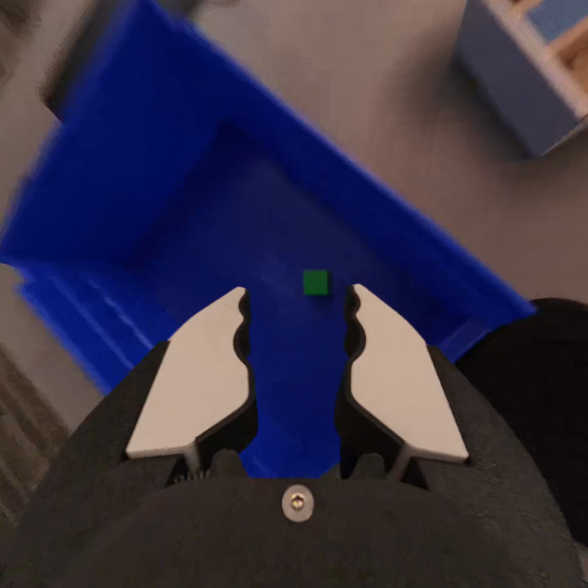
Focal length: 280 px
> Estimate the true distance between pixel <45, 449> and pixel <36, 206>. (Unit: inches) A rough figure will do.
71 inches
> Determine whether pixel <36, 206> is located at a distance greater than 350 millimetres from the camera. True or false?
False
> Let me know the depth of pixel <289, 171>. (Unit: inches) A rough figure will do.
10 inches
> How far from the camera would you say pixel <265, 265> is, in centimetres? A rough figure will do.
26 centimetres
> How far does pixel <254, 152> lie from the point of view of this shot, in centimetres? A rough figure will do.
27 centimetres
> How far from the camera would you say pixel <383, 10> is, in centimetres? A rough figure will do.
23 centimetres
